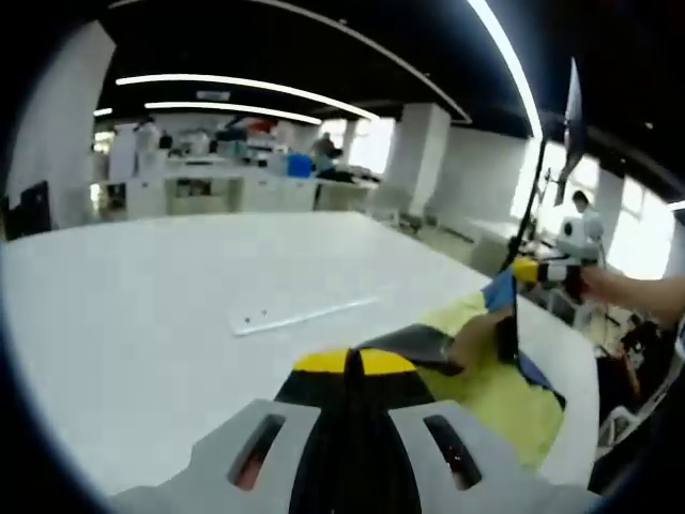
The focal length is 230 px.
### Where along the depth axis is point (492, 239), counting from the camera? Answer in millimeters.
It's 1803 mm away.

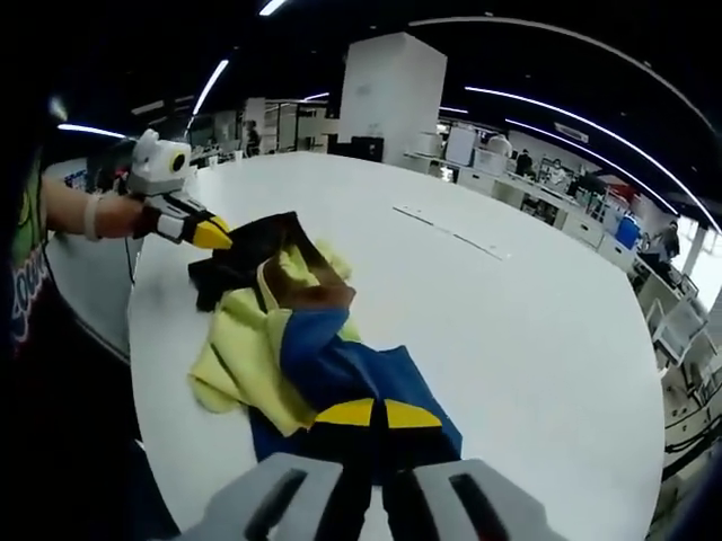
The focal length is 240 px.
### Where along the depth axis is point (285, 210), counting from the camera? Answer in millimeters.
It's 472 mm away.

